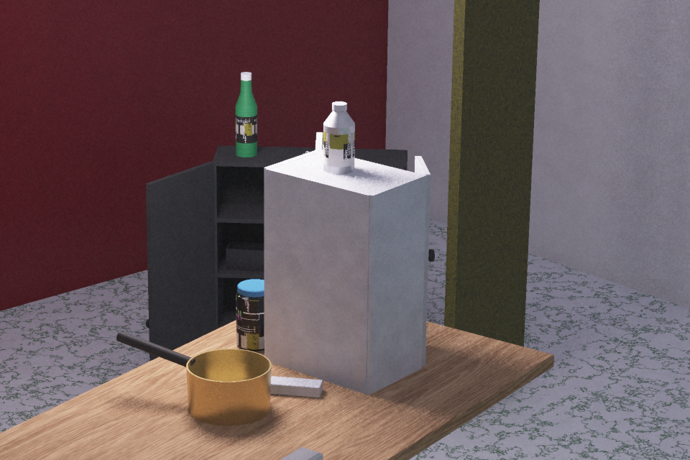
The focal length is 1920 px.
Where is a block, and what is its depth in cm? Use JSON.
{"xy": [296, 387], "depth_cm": 392.2}
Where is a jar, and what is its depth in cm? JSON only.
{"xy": [250, 315], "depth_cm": 411.9}
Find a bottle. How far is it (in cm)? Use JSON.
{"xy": [338, 141], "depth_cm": 391.1}
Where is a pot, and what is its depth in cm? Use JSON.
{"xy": [219, 382], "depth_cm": 375.7}
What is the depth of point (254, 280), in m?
4.165
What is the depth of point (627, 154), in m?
6.585
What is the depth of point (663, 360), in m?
6.095
